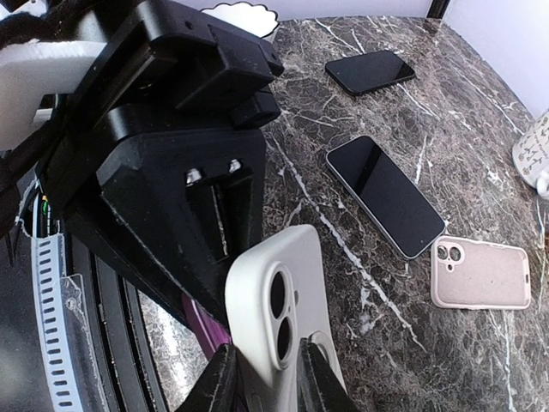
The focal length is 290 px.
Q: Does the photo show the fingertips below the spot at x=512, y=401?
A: no
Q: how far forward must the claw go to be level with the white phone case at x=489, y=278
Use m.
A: 0.136 metres
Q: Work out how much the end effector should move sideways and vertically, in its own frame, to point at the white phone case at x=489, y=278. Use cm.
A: 24.8 centimetres to the right, then 9.5 centimetres down
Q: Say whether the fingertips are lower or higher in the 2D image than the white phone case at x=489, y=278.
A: lower
